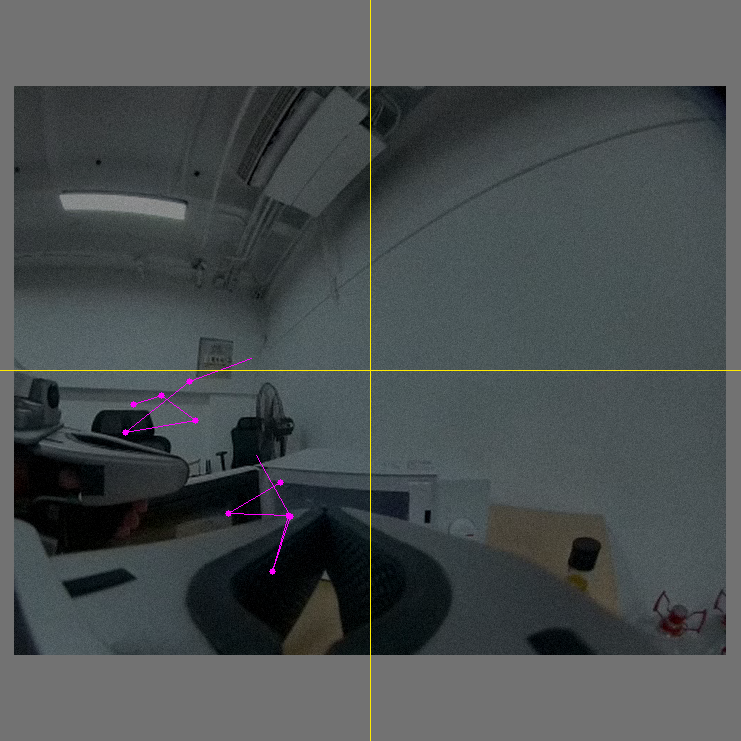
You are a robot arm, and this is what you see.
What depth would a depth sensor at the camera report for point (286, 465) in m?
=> 0.4 m
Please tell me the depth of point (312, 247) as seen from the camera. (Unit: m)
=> 2.1 m
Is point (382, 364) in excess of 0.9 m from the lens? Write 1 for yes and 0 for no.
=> 1
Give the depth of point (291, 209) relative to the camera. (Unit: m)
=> 1.9 m
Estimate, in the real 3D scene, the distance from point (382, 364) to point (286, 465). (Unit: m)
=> 0.9 m
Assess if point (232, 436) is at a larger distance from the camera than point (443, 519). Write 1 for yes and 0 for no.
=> 1
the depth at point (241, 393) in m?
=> 2.5 m
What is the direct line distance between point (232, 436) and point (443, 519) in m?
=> 2.7 m
